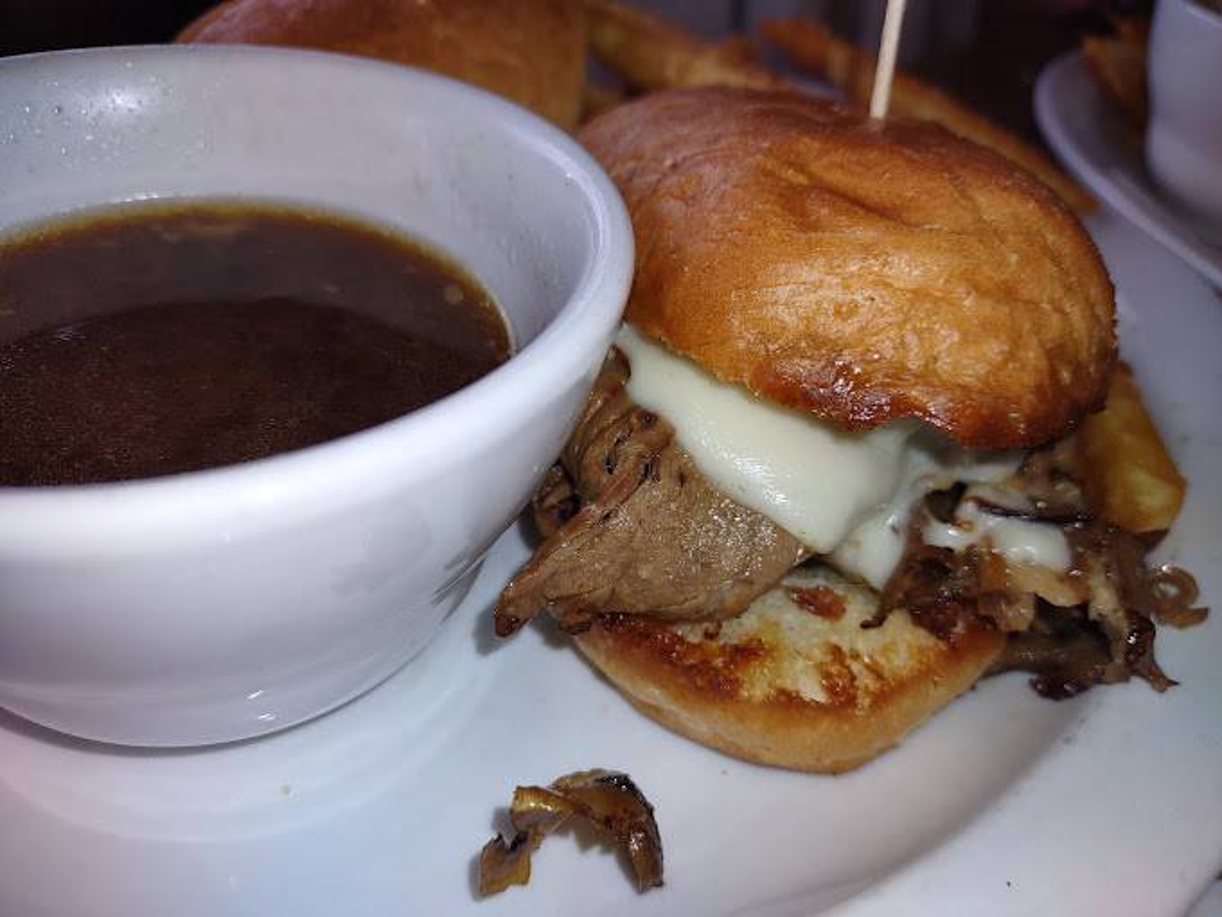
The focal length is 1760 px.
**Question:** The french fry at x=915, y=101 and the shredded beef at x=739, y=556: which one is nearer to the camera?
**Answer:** shredded beef

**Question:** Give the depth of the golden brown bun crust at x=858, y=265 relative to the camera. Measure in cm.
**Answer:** 24.6

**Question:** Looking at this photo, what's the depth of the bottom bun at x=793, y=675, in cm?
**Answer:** 25.5

